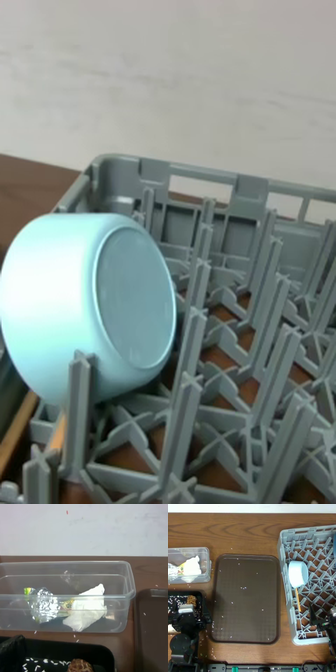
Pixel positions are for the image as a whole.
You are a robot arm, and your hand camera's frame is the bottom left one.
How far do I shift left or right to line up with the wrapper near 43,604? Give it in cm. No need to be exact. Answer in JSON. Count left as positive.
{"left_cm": 9}
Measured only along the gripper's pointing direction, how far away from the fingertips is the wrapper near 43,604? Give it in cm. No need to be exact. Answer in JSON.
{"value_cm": 15}
